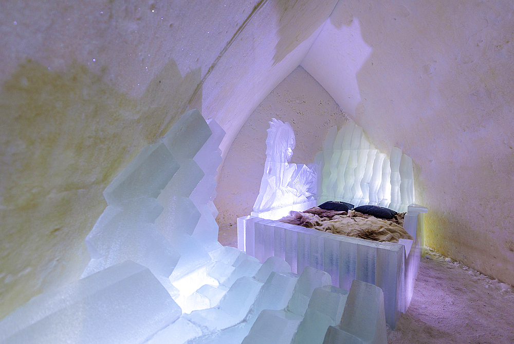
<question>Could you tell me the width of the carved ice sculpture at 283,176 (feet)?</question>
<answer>Maybe 2.6 feet.</answer>
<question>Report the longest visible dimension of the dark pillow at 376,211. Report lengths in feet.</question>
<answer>2.2 feet or so.</answer>
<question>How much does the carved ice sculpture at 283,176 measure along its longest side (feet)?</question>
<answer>I'd put the carved ice sculpture at 283,176 at 4.5 feet.</answer>
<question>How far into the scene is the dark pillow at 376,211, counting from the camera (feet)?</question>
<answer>The dark pillow at 376,211 sits about 15.4 feet away.</answer>
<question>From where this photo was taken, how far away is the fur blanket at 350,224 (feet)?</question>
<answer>Looks like 13.3 feet.</answer>
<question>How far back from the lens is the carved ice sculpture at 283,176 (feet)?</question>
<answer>It's about 15.0 feet away.</answer>
